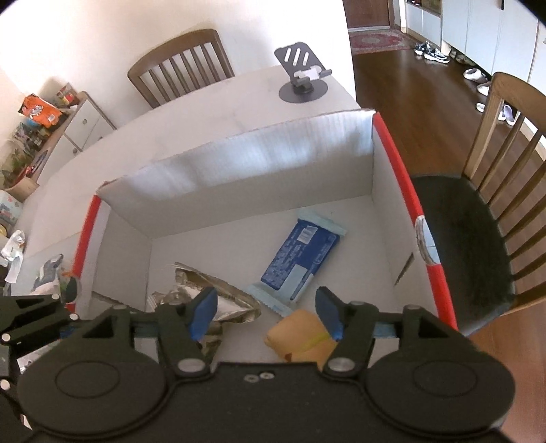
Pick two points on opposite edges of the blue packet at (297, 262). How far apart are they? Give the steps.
True size ≈ 4.1 cm
Edge pixels: (279, 249), (315, 274)
Apparent size = √((315 - 279)² + (274 - 249)²) = 44 px
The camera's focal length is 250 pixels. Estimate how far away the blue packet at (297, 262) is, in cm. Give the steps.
Distance from the camera = focal length × true size / apparent size = 250 × 4.1 / 44 = 23.3 cm
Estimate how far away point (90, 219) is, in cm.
21.3
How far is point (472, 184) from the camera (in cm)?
52.4
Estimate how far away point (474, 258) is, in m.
0.448
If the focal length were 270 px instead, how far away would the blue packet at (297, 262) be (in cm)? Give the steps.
Distance from the camera = focal length × true size / apparent size = 270 × 4.1 / 44 = 25.2 cm
